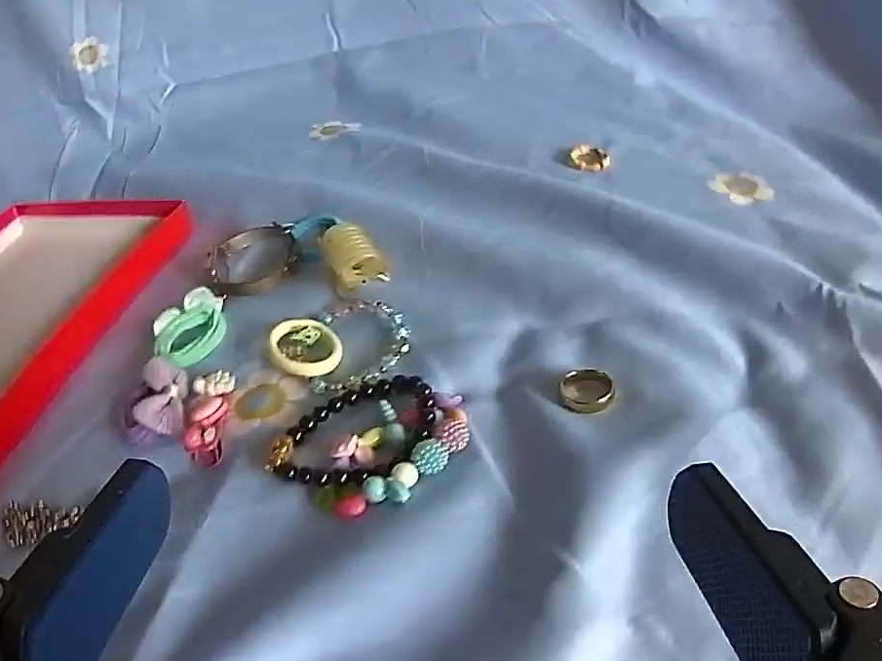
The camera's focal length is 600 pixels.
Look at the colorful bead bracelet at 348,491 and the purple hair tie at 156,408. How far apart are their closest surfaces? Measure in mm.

~58 mm

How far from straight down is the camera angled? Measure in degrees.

~50°

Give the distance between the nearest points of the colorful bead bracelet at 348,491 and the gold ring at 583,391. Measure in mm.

~50 mm

